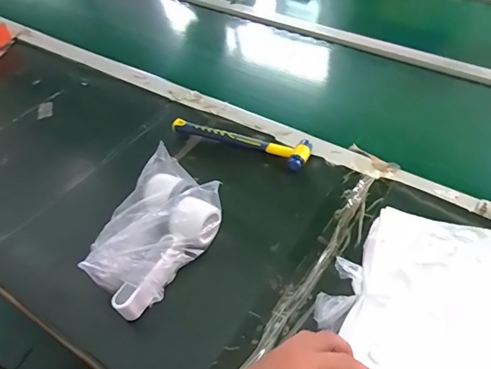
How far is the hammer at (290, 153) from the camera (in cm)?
69.2
